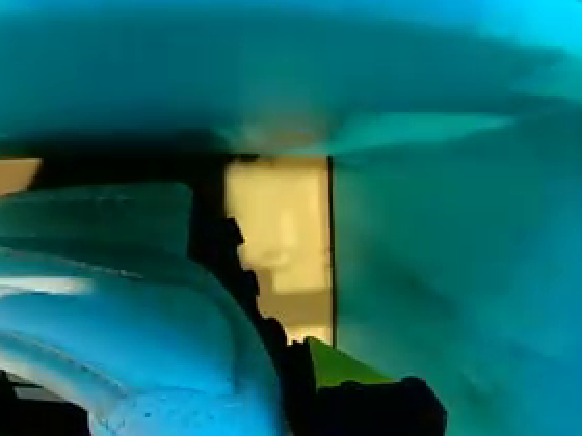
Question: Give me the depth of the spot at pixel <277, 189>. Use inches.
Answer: About 6.8 in.

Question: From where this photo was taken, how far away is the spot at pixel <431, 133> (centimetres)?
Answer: About 9.8 cm.

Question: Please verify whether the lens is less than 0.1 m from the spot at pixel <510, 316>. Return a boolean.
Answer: True

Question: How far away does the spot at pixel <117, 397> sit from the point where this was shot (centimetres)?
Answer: About 6.5 cm.

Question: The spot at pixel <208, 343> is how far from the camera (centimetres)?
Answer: About 7.9 cm.

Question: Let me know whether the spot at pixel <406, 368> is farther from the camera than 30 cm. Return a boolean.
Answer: False

